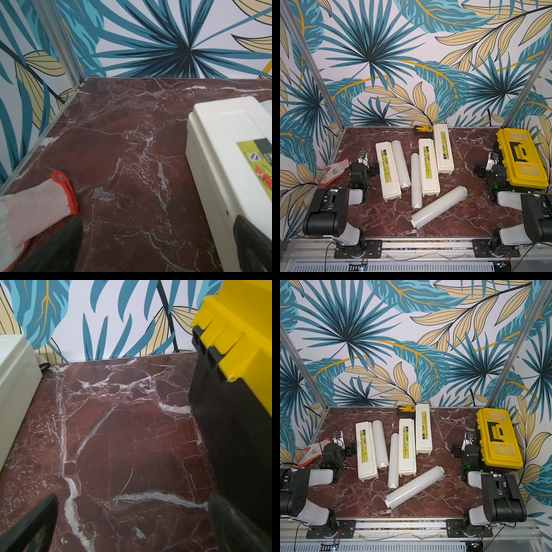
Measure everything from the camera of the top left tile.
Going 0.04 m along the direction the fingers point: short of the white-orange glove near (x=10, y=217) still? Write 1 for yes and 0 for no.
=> 1
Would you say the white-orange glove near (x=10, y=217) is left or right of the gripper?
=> Left
